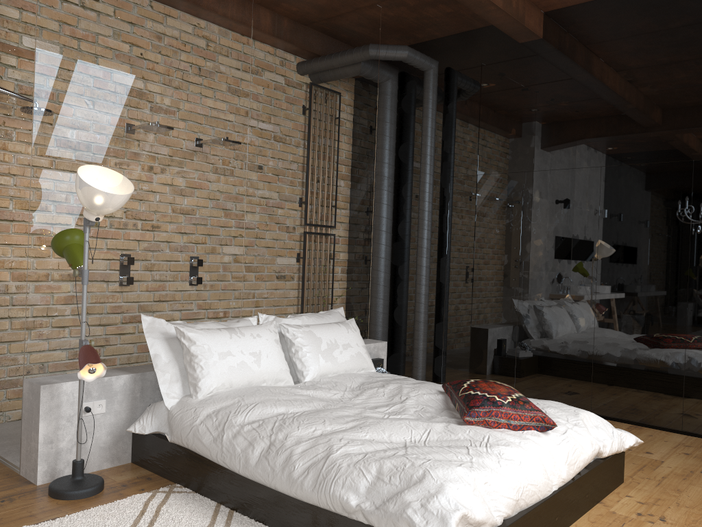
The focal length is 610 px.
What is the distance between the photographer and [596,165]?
492 centimetres

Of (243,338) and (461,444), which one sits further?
(243,338)

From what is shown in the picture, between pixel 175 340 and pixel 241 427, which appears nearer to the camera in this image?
pixel 241 427

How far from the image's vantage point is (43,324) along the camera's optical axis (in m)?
3.20

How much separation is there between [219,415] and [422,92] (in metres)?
4.11

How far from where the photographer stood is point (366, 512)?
7.30 ft

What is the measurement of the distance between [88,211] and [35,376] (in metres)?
0.97

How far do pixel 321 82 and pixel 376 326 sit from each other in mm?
2467

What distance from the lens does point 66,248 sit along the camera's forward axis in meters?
3.06

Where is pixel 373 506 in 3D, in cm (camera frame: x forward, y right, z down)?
(224, 8, 89)

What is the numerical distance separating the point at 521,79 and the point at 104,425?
430 cm

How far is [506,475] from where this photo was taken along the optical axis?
2421 mm

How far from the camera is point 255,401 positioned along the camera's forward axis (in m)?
3.16

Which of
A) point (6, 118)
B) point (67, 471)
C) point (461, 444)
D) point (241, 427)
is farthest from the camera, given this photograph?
point (6, 118)

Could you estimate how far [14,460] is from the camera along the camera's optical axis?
3353mm

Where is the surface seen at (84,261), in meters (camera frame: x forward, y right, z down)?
(2.98, -1.31, -0.01)

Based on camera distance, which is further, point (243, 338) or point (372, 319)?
point (372, 319)

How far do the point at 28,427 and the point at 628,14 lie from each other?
16.5 ft

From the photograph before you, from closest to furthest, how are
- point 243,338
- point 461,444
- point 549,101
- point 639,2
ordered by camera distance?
point 461,444 < point 243,338 < point 639,2 < point 549,101

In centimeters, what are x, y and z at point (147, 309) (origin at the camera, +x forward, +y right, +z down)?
(365, -122, 27)

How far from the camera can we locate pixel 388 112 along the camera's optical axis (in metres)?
6.01

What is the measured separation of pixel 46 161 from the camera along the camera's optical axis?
125 inches

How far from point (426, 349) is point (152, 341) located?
304 cm
